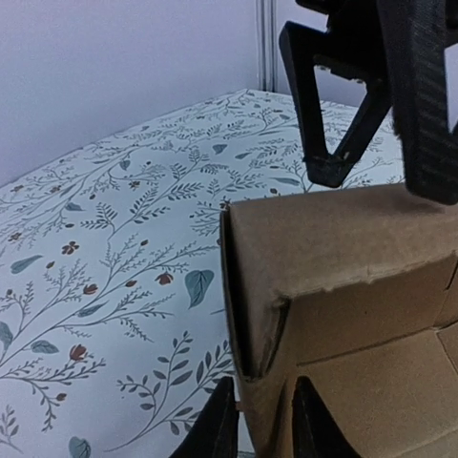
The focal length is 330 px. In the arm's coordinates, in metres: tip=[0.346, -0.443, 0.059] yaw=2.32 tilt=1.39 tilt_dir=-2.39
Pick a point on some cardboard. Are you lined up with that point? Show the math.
Cardboard: at (372, 291)
Going straight down, the gripper lands at: (265, 392)
Gap right in the image: about 0.050 m
Gap up in the image: about 0.056 m
Image right, in the arm's axes = (cos(yaw), sin(yaw)) = (cos(2.32), sin(2.32)) = (-0.681, 0.732)
Image up, in the arm's axes = (-sin(yaw), cos(yaw)) = (-0.732, -0.681)
Move = gap right * image right + gap up * image up = 0.050 * (-0.681, 0.732) + 0.056 * (-0.732, -0.681) = (-0.075, -0.002) m
Goal = tip + move = (0.346, -0.443) + (-0.075, -0.002) = (0.271, -0.445) m
Length of the move = sqrt((-0.075)^2 + (-0.002)^2) = 0.075 m
Lined up (within 0.02 m)? 0.075 >= 0.02, so no
